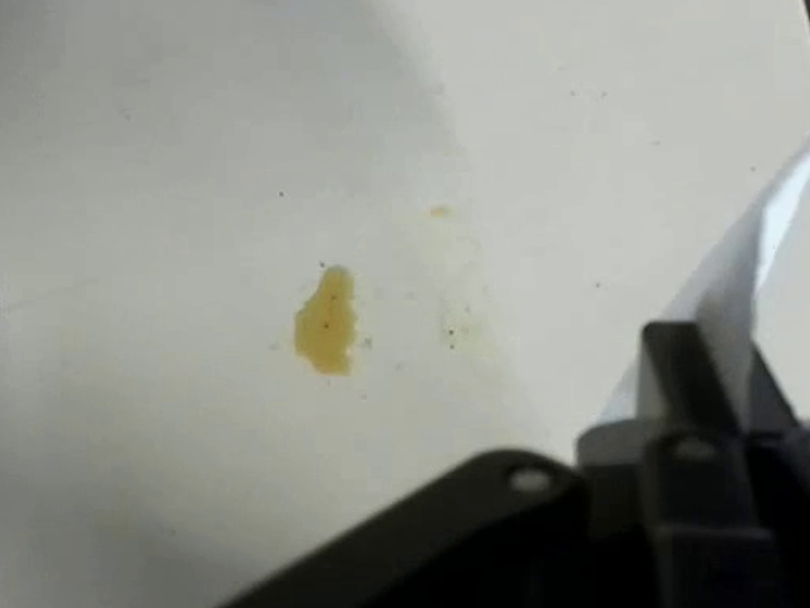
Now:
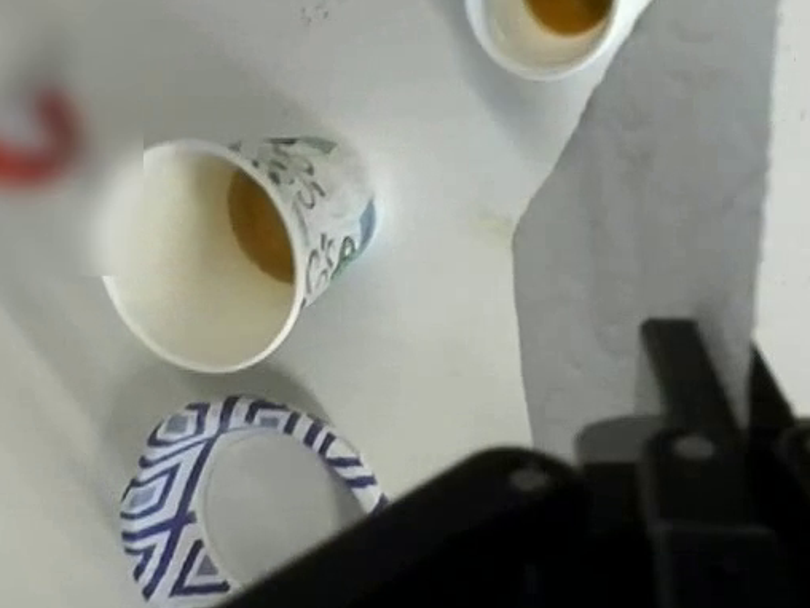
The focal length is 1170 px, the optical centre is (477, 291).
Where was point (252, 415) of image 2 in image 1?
out of view
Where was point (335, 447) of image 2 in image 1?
out of view
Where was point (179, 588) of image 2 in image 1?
out of view
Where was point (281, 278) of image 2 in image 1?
out of view
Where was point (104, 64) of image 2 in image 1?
out of view
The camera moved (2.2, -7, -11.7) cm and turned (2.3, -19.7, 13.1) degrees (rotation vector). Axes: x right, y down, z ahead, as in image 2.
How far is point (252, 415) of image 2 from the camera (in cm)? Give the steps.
Match in image 1: out of view, so can't triangulate
Estimated depth ≈ 54.3 cm
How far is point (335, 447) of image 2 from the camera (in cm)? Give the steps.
Match in image 1: out of view, so can't triangulate
Estimated depth ≈ 53.1 cm
